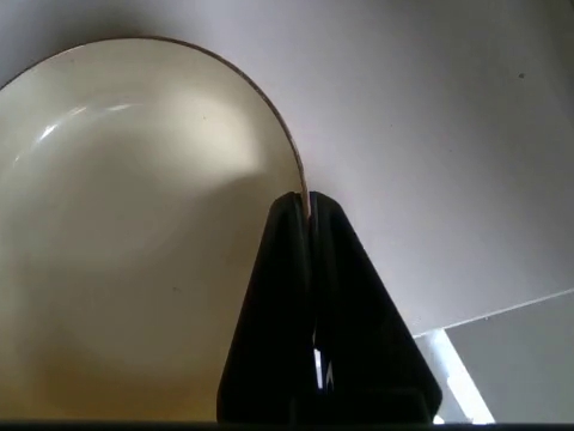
Do you think the surface at (178, 53) or the surface at (292, 78) is closer to the camera?
the surface at (178, 53)

the depth at the surface at (188, 131)? I need it in metres.
0.150 m

I want to know how far the surface at (411, 263) is from the surface at (409, 226). I need it in metres.
0.016 m

